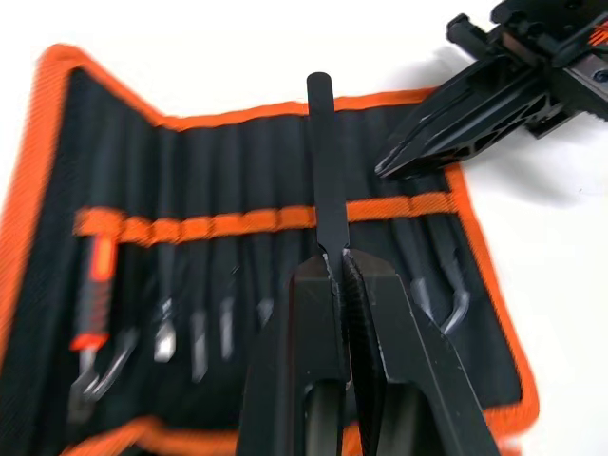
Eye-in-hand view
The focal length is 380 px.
depth from camera for the slim black tweezer at (323, 171)
[a] 2.6 inches
[b] 4.6 inches
-> b
Please tell me the depth of point (198, 263) as seen from the camera.
[a] 3.7 inches
[b] 1.2 inches
[c] 2.1 inches
[d] 6.5 inches
-> d
Could you estimate how far point (319, 139) is from the camera?
[a] 7.0 inches
[b] 4.8 inches
-> b
